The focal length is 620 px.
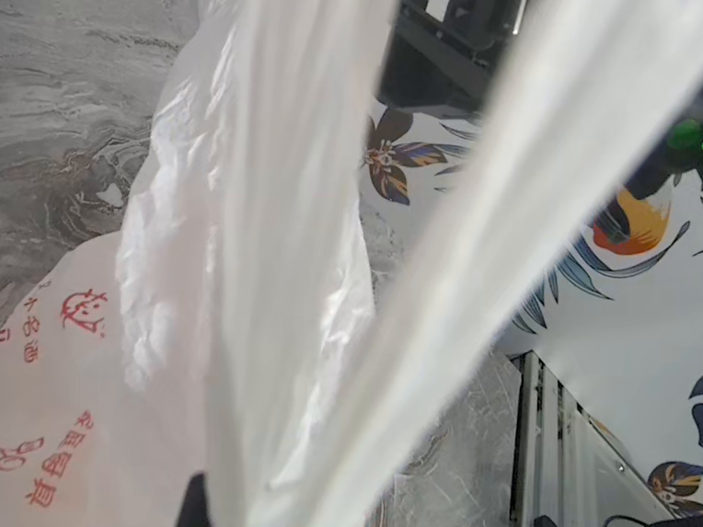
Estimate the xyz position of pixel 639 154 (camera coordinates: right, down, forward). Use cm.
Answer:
(2.8, -1.1, 6.8)

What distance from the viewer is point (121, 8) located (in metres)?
0.537

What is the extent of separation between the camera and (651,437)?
780 mm

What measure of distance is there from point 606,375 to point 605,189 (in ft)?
2.445

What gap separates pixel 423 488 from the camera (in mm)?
520

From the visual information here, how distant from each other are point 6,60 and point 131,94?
0.353 ft

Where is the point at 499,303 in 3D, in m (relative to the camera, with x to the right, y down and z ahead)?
(0.014, 0.003, 0.069)

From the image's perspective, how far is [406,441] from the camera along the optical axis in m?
0.068

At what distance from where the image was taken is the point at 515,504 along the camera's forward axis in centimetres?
60.8

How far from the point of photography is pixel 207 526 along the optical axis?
0.276 feet

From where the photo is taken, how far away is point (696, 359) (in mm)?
725

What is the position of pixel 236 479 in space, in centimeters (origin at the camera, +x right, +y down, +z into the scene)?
(-1.2, 2.0, 6.5)

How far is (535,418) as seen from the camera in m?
0.704

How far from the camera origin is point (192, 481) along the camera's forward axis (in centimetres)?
9.6
